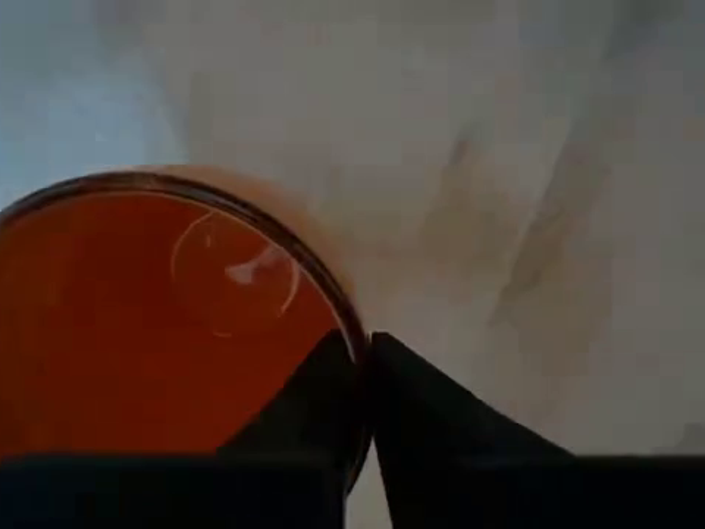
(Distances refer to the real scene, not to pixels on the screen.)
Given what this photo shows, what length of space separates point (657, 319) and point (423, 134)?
0.421ft

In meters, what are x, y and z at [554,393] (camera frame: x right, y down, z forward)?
(0.091, 0.059, 0.224)

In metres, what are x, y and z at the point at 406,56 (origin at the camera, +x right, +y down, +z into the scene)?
(0.024, -0.095, 0.220)

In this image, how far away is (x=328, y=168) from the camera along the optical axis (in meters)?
0.232

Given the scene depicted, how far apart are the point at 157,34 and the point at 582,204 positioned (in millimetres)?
222

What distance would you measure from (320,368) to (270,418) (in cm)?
2.0

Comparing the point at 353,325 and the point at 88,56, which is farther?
the point at 88,56

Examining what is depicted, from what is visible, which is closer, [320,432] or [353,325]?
[320,432]

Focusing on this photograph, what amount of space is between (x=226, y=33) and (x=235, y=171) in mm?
68

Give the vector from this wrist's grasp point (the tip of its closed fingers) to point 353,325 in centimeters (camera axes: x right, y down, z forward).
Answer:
(0.0, -0.8, -1.6)

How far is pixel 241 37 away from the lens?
9.13 inches

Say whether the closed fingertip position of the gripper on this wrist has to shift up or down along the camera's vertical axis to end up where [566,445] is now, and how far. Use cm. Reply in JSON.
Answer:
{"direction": "down", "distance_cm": 6.3}

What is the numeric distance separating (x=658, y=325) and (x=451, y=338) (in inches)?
3.38

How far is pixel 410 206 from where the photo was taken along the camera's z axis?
8.94 inches

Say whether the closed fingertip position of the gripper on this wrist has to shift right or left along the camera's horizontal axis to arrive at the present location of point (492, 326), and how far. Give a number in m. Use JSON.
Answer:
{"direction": "right", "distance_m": 0.064}

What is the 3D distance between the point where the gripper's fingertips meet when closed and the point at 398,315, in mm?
126

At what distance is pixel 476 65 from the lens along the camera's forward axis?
0.216m

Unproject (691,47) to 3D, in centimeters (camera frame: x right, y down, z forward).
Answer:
(13.4, -8.6, 20.1)

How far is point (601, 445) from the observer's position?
0.222 metres

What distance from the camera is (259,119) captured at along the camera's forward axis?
235 millimetres

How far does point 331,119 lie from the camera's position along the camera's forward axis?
22.9 centimetres

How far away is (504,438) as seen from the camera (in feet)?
0.203

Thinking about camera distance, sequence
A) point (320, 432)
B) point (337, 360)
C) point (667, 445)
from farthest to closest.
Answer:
point (667, 445), point (337, 360), point (320, 432)

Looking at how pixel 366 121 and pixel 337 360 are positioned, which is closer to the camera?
pixel 337 360

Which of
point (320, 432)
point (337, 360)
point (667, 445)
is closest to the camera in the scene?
point (320, 432)

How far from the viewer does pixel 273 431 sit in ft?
0.200

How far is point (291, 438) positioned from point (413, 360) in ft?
0.117
